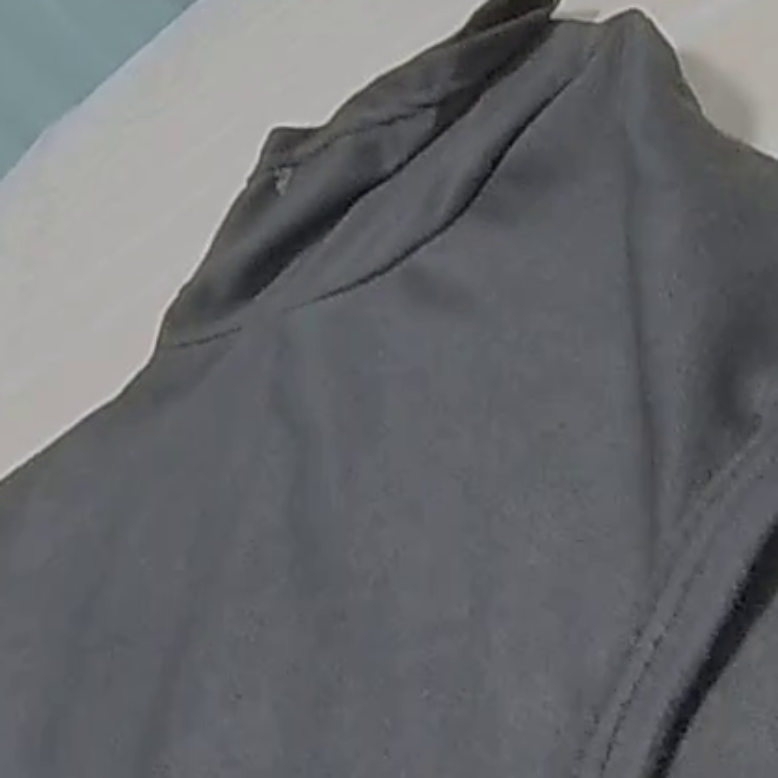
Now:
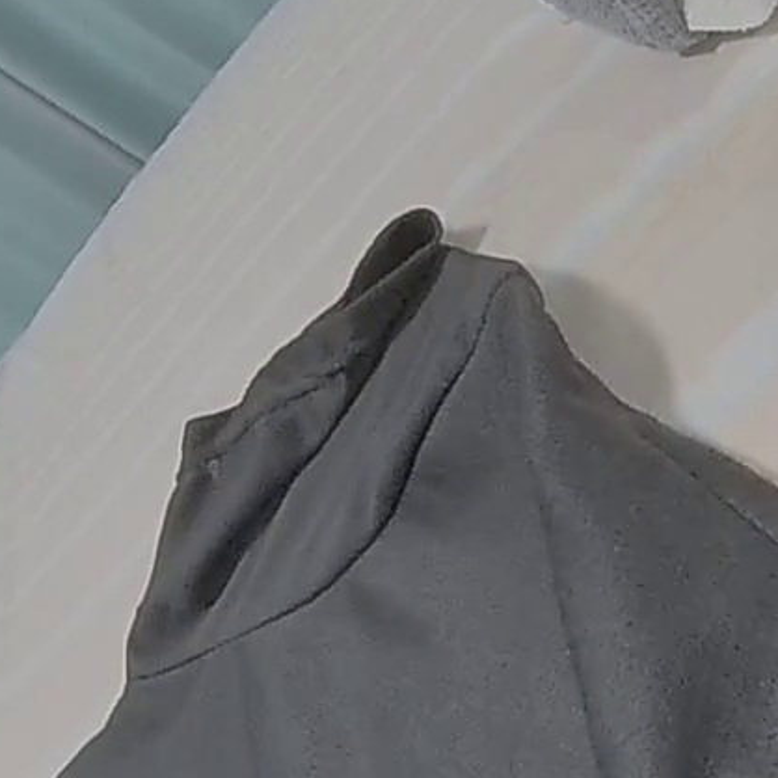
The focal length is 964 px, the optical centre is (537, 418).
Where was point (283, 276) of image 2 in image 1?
[376, 50]
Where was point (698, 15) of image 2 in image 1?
out of view
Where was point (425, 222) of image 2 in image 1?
out of view
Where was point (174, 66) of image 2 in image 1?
out of view
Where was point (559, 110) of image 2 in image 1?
out of view
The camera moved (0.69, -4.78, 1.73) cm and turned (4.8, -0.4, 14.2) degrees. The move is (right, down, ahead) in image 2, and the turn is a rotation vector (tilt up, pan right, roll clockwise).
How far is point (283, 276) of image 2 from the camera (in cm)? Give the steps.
In image 1: (376, 50)
Lens distortion: too large to triangulate
Estimated depth ≈ 42.5 cm
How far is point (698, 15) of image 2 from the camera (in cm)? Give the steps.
In image 1: out of view, so can't triangulate
Estimated depth ≈ 23.1 cm
